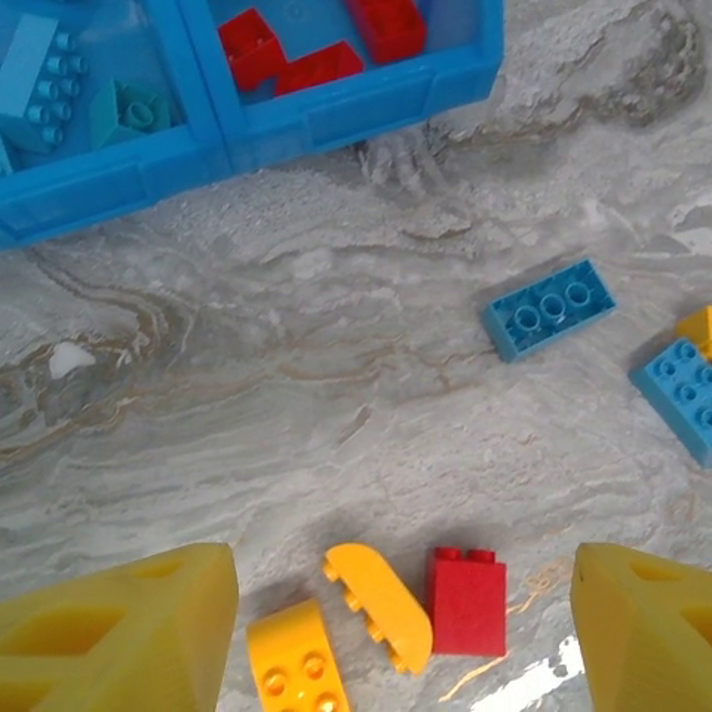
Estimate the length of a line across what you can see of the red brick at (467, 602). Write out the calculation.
Actual span ≈ 3.3 cm
Opposite edges: (427, 602), (505, 602)
Span in the image = 505 - 427 = 78 px
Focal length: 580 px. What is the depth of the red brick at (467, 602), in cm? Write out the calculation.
Distance = focal length · actual span / span in the image = 580 · 3.3 / 78 = 24.5 cm
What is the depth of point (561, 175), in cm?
35.3
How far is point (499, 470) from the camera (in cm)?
29.9
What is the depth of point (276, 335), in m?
0.31
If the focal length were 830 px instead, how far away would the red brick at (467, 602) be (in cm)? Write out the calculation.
Distance = focal length · actual span / span in the image = 830 · 3.3 / 78 = 35.1 cm
